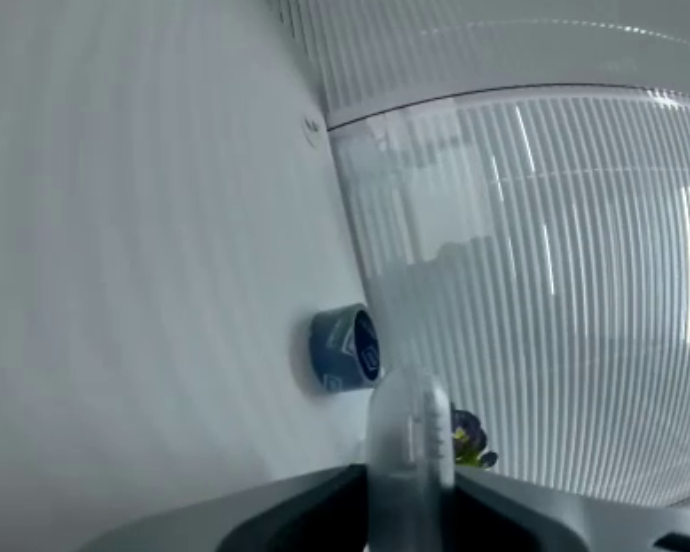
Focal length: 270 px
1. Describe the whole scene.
A smooth, pale surface fills the left side, and a shiny, see-through ridged panel fills much of the right. A small, round blue item with light markings rests near where they meet, and something dark with yellow and green parts, like a flower, shows lower down. A translucent gripper finger and dark gripper parts reach in from the bottom edge.
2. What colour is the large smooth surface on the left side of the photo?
It is a pale greyish white.
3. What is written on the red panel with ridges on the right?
The ridged panel on the right is clear or whitish rather than red, and no writing can be made out on it.
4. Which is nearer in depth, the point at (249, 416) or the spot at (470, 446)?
the point at (249, 416)
